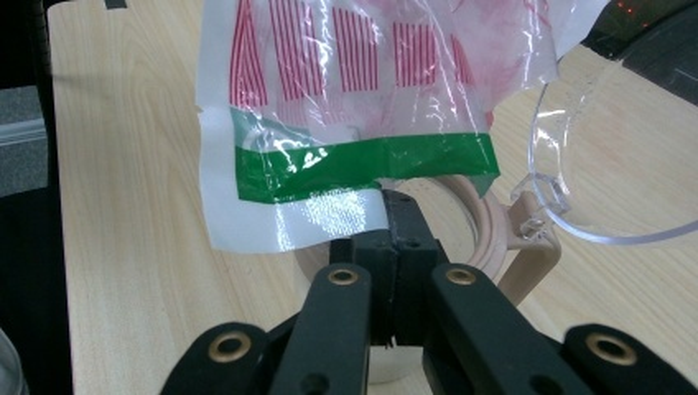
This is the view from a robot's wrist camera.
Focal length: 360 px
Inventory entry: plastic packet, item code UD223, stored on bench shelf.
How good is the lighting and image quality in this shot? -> The scene is fairly well lit and mostly clear, with bright reflections on the shiny plastic.
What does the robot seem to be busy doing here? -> Gripping a plastic packet
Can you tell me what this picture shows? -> A black gripper holds the edge of a clear, white and green plastic packet with red stripes above a pale wooden table, with a beige ring-shaped object with a handle and a clear round plastic piece nearby.
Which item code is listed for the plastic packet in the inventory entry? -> UD223
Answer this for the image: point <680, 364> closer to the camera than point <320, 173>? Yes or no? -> No.
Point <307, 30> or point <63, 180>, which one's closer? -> Point <307, 30> is in front.
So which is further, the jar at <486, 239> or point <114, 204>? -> I'd go with point <114, 204>.
